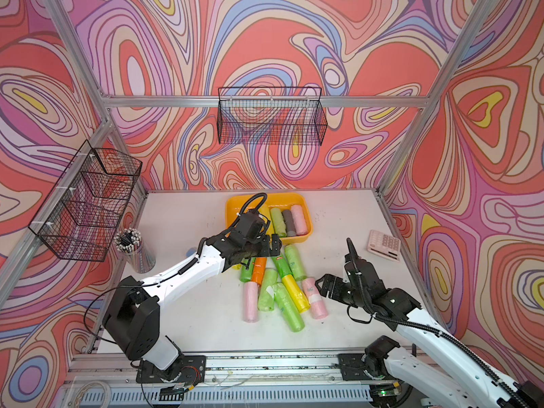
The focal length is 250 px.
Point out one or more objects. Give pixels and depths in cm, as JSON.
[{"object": "dark grey trash bag roll", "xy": [288, 218], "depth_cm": 106.8}, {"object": "yellow trash bag roll", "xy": [294, 290], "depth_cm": 87.2}, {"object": "large green trash bag roll", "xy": [293, 320], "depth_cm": 80.7}, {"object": "pink trash bag roll", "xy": [251, 289], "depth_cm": 86.8}, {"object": "pink calculator", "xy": [389, 247], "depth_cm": 99.9}]
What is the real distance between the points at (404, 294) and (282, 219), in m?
0.563
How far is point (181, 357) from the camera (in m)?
0.658
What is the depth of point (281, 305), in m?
0.842
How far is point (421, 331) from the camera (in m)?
0.498
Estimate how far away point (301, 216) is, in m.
1.077
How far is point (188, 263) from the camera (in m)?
0.509
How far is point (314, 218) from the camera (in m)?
1.120
